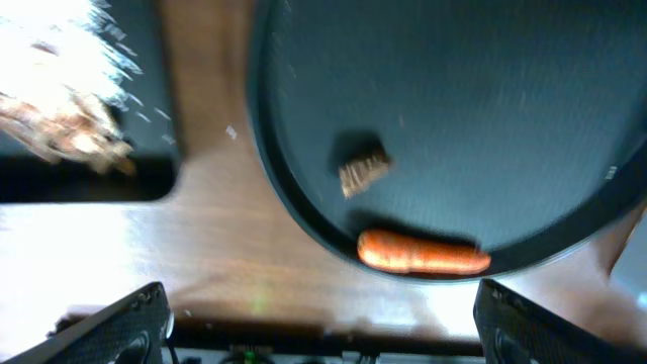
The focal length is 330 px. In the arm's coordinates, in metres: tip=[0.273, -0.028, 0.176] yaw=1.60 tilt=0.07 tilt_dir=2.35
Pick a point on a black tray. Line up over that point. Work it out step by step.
Black tray: pixel (34, 181)
Going straight down, the gripper lands at: (312, 132)
Offset right in the image ≈ -0.228 m
Offset up in the image ≈ -0.038 m
Image right, in the arm's axes = (cos(yaw), sin(yaw)) = (cos(1.60), sin(1.60)) = (-0.029, 1.000)
Image up, in the arm's axes = (-sin(yaw), cos(yaw)) = (-1.000, -0.029)
Move = offset right × image right + offset up × image up = -0.228 × (-0.029, 1.000) + (-0.038) × (-1.000, -0.029) = (0.045, -0.227) m
Goal = tip + move = (0.273, -0.028) + (0.045, -0.227) = (0.318, -0.255) m
Distance to move = √(0.045² + (-0.227)²) = 0.231 m
Lined up before the move (within 0.02 m)? 0.231 ≥ 0.02, so no
